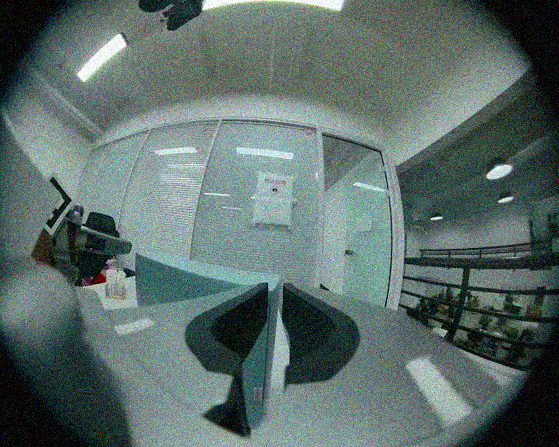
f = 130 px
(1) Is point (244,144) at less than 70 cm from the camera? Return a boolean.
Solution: False
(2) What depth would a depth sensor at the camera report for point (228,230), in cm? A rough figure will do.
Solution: 105 cm.
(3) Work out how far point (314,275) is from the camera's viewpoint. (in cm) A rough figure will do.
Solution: 102 cm.
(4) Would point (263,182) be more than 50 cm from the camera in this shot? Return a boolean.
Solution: True
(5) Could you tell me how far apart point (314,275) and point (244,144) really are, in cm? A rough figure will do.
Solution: 136 cm.
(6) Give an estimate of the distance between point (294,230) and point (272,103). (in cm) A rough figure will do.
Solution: 151 cm.
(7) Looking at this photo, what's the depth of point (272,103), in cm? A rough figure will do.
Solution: 127 cm.
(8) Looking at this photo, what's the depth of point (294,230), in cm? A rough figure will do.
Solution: 109 cm.
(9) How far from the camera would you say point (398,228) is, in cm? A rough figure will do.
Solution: 113 cm.
